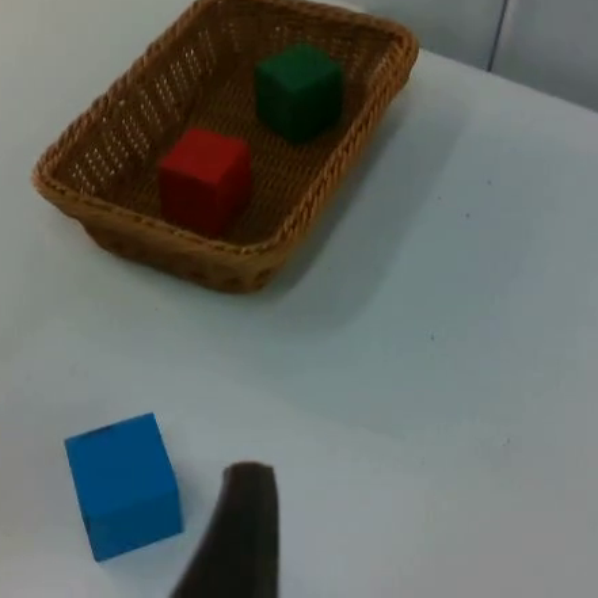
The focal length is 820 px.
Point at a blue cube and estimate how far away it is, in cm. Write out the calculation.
Pixel: (126, 486)
Edges: (106, 426), (143, 545)
Span in the image = sqrt((143 - 106)^2 + (545 - 426)^2) = 125 px
Actual span: about 6.7 cm
Depth = focal length * actual span / span in the image = 820 * 6.7 / 125 = 44.0 cm
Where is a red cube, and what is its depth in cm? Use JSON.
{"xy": [205, 176], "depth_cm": 55.9}
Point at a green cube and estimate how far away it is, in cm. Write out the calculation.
Pixel: (297, 82)
Edges: (299, 45), (299, 143)
Span in the image = 143 - 45 = 98 px
Actual span: about 7.6 cm
Depth = focal length * actual span / span in the image = 820 * 7.6 / 98 = 63.6 cm
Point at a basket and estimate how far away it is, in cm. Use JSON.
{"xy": [193, 79], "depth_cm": 69.5}
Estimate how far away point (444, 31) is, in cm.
77.3
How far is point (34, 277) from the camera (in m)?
0.59
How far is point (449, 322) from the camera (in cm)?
54.7
